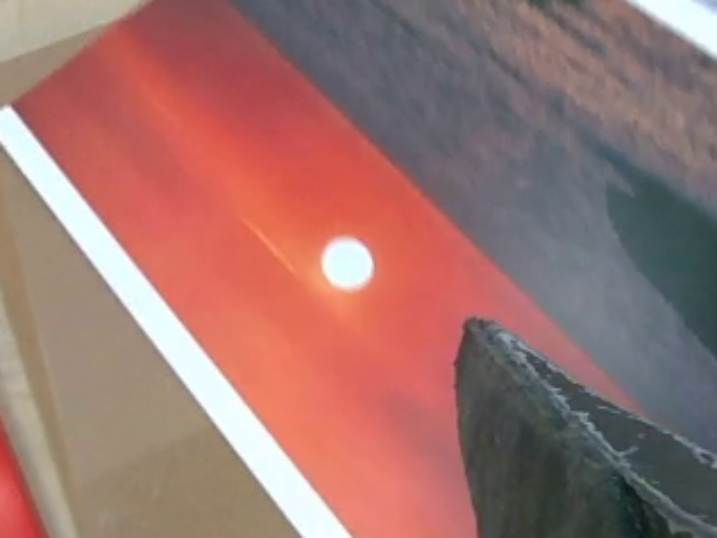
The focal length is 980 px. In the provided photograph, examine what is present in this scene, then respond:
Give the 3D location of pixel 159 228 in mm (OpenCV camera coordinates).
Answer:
(-105, -22, 504)

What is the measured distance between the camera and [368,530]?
446 millimetres

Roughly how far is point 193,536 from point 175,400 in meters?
0.063

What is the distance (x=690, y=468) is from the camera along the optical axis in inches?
3.77

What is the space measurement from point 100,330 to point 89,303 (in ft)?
0.054

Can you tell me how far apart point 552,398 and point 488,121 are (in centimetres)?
35.9

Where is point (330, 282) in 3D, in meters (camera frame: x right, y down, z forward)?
(-0.015, 0.006, 0.481)

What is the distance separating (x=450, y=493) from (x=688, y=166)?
175 mm

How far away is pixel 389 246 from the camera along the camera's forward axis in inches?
18.42

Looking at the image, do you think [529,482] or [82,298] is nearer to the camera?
[529,482]

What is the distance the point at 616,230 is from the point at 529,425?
327 millimetres

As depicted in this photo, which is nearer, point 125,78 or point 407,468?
point 407,468

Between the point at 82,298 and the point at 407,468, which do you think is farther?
the point at 82,298

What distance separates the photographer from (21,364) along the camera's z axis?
0.477 meters

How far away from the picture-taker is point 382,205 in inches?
18.63

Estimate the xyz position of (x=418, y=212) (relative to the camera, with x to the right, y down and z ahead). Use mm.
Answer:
(27, -27, 462)

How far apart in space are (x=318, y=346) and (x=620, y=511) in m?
0.391

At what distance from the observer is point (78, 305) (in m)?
0.489

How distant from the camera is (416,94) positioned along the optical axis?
47.9 cm

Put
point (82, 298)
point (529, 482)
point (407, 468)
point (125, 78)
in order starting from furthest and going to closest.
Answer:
point (125, 78) > point (82, 298) > point (407, 468) > point (529, 482)

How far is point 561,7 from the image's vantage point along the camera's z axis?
1.514 ft

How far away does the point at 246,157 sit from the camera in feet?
1.680

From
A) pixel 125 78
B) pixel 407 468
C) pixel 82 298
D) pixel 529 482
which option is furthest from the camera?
pixel 125 78
